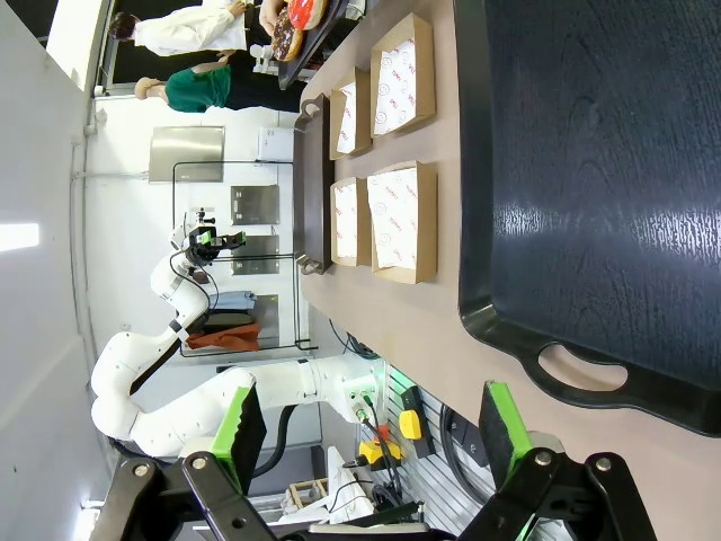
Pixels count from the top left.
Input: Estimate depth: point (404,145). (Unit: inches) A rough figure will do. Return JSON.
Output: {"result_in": 21}
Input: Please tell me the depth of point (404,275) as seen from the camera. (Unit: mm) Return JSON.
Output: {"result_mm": 507}
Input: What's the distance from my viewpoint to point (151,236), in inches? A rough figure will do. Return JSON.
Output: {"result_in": 143}
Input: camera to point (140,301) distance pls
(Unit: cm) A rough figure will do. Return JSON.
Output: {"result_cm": 369}
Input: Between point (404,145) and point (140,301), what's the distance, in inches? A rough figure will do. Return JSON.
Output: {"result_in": 156}
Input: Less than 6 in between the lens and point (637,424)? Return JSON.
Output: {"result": false}
